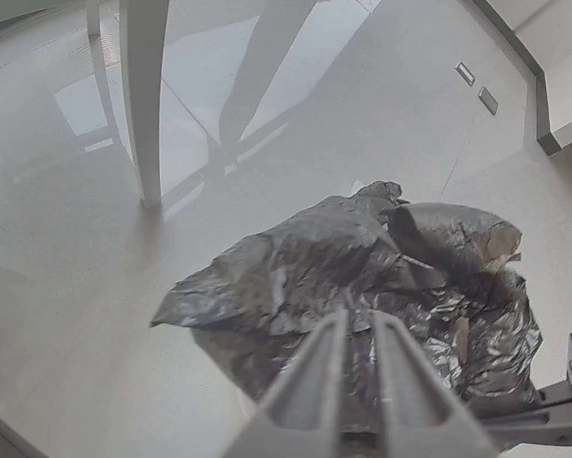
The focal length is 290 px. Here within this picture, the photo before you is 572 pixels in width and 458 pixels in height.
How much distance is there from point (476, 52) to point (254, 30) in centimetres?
129.5

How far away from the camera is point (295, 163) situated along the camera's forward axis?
1.787 ft

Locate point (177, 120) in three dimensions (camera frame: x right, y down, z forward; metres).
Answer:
(-0.196, -0.179, 0.480)

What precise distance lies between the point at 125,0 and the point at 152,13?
0.057 ft

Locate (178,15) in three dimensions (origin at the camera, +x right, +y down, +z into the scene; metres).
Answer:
(-0.263, -0.450, 0.526)

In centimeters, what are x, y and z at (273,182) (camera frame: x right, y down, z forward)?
(-2.4, -8.2, 52.0)

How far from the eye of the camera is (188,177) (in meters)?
0.466

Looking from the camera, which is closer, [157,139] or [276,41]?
[157,139]

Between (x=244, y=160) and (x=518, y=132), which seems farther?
(x=518, y=132)

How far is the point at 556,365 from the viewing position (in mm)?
671

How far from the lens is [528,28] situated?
4.400 ft

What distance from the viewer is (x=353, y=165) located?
595 millimetres

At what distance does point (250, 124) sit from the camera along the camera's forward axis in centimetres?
53.1

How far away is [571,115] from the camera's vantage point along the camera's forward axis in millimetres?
935

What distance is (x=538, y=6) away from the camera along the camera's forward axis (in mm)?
1167

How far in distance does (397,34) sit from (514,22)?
5.492ft

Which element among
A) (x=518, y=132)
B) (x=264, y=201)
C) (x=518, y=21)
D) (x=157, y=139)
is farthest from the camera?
(x=518, y=21)

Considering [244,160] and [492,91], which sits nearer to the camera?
[244,160]

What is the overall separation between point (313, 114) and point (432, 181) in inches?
14.04

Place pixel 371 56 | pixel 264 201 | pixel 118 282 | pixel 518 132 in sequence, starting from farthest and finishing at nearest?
pixel 518 132 → pixel 371 56 → pixel 264 201 → pixel 118 282

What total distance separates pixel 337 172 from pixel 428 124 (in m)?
0.402

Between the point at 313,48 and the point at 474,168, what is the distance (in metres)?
0.618

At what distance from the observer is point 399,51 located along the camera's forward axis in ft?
2.647
